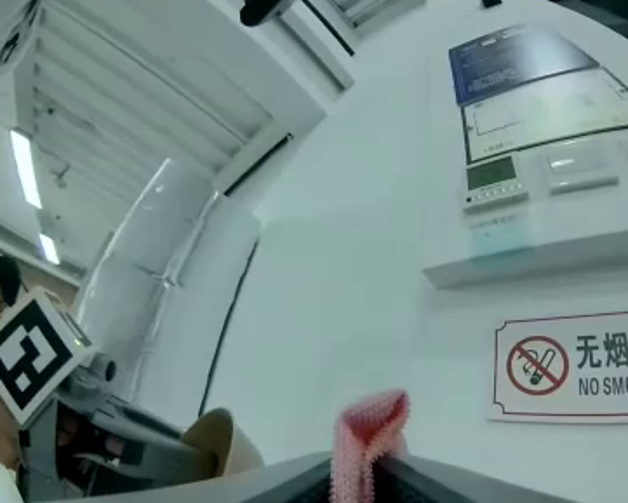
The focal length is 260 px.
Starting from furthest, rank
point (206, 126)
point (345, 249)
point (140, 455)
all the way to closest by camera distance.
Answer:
point (206, 126)
point (345, 249)
point (140, 455)

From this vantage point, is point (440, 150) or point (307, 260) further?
point (307, 260)

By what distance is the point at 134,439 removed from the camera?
0.139 m

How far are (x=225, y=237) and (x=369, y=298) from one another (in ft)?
1.833

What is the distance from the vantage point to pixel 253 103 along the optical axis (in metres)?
1.633

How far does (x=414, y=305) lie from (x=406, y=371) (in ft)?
0.323

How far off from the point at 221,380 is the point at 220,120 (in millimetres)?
1676

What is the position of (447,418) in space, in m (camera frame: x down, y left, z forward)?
(0.183, -0.146, 0.226)

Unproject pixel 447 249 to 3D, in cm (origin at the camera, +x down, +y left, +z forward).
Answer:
(-0.8, -16.9, 30.9)

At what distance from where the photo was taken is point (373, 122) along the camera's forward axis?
2.768ft

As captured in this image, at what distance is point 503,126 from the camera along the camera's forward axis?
1.204ft

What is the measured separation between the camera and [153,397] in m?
0.542

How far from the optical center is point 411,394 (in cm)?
27.5

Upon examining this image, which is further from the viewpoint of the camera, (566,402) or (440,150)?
(440,150)

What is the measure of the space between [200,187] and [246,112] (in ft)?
3.669

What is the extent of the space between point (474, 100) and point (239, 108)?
1552 mm

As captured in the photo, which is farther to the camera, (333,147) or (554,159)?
(333,147)

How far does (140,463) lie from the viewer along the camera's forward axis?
0.134 m

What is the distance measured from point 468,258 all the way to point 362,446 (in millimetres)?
270

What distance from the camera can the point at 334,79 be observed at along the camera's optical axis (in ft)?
4.700

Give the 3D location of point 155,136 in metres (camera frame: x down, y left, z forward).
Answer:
(-0.835, 1.114, 1.780)

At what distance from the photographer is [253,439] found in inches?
16.58

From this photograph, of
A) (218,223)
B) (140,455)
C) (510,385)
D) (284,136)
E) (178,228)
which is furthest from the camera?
(284,136)
